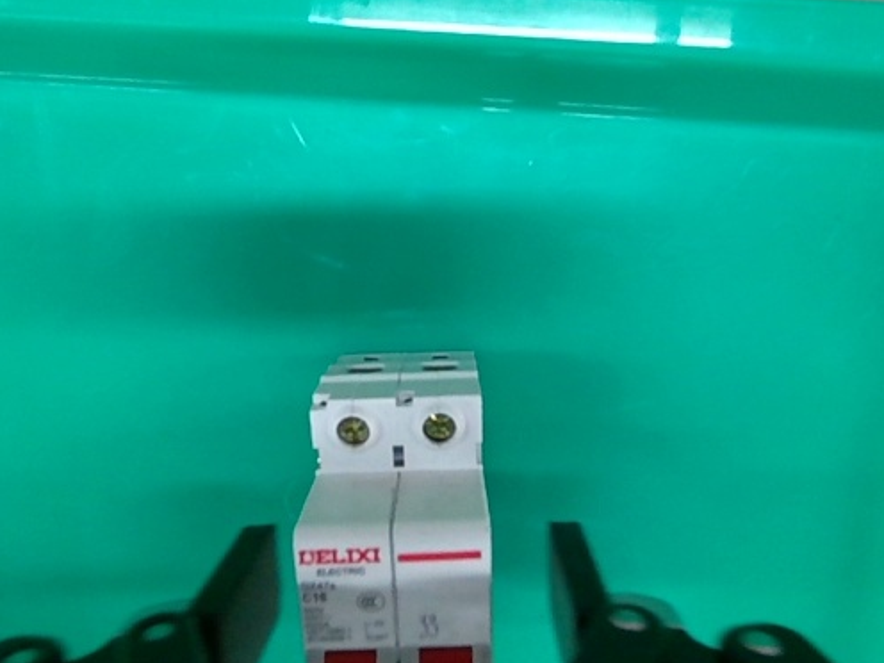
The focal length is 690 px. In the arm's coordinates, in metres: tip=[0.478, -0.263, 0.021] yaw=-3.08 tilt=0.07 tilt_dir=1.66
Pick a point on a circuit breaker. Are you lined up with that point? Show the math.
Circuit breaker: pixel (396, 542)
Going straight down, the gripper lands at: (411, 553)
Error right in the picture: about -0.001 m
Error up in the picture: about 0.024 m
Picture right, in the arm's axes = (cos(yaw), sin(yaw)) = (cos(-3.08), sin(-3.08)) = (-0.998, -0.062)
Picture up, in the arm's axes = (-sin(yaw), cos(yaw)) = (0.062, -0.998)
Move = error right * picture right + error up * picture up = -0.001 * (-0.998, -0.062) + 0.024 * (0.062, -0.998) = (0.002, -0.024) m
New position = tip + move = (0.478, -0.263) + (0.002, -0.024) = (0.480, -0.287) m
Distance to move = sqrt(0.002^2 + (-0.024)^2) = 0.024 m
Lined up (within 0.02 m)? 0.024 >= 0.02, so no
